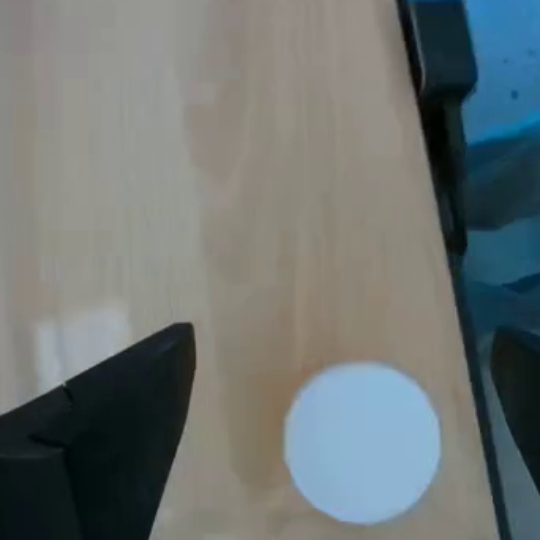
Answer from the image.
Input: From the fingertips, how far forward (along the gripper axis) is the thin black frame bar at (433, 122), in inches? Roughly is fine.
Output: 6
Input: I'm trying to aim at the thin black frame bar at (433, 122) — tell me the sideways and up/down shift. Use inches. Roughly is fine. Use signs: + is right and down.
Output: 2, -1
